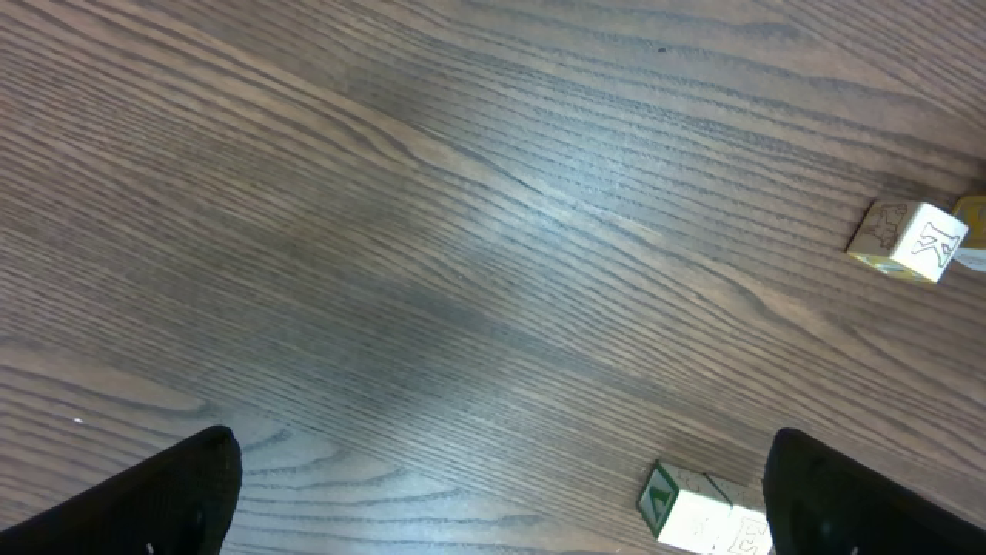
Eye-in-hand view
1. Determine the axial distance between the fingertips and the block at (909, 238).
151 mm.
2. How big is the sideways gap from the hand to the block at (909, 238), and which way?
Right by 199 mm.
